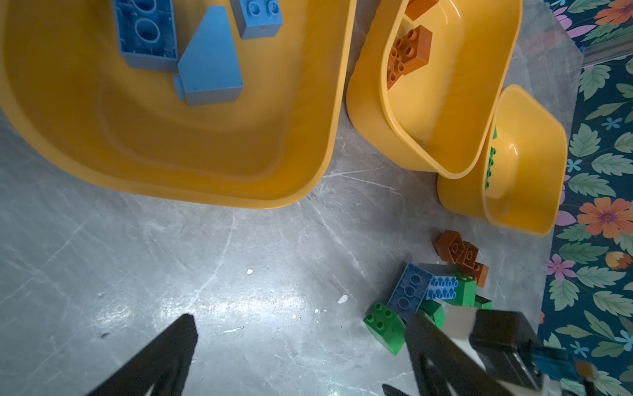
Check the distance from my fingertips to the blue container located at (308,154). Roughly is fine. About 0.11 m from the blue container located at (308,154).
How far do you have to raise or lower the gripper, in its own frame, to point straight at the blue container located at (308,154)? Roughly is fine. The up/down offset of the blue container located at (308,154) from the tool axis, in the tool frame, is 0.04 m up.
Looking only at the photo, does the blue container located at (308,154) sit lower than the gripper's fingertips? No.
